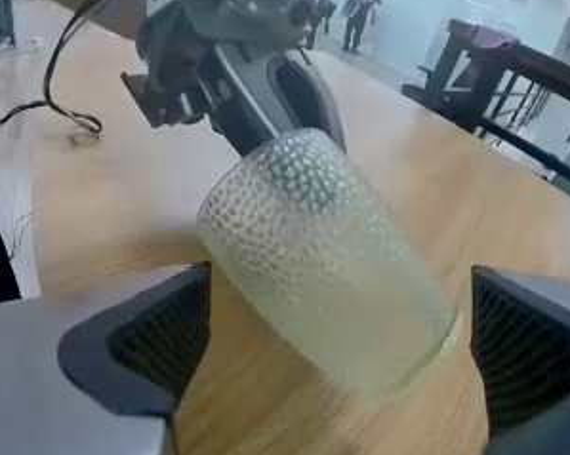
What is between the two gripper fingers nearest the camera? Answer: A clear, greenish cup with a bumpy texture is between the two gripper fingers.
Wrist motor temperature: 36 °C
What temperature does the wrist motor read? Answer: The wrist motor reads 36 °C.
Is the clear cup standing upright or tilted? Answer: The clear cup is tilted.
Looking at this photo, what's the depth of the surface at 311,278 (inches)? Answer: 4.8 inches
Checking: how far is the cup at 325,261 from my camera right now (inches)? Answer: 4.7 inches
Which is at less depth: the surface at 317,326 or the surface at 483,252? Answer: The surface at 317,326
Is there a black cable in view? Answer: Yes, a black cable is visible at the left side of the table.
